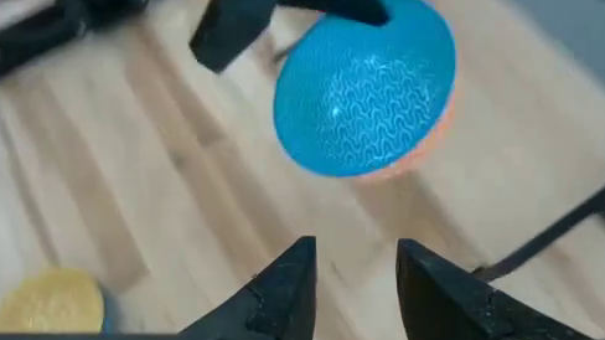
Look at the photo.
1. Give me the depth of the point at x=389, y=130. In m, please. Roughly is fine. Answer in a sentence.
The point at x=389, y=130 is at a depth of 0.26 meters.
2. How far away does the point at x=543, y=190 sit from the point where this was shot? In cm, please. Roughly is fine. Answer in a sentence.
Relative to the camera, the point at x=543, y=190 sits at a depth of 33 centimeters.
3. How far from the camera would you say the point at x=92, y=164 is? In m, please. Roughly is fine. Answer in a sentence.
The camera sees the point at x=92, y=164 at a depth of 0.56 meters.
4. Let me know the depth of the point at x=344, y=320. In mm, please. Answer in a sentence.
Relative to the camera, the point at x=344, y=320 sits at a depth of 449 millimeters.
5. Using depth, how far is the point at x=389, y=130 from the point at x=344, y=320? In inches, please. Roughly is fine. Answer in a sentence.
The distance of the point at x=389, y=130 from the point at x=344, y=320 is about 11 inches.
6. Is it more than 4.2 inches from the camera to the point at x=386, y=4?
Yes
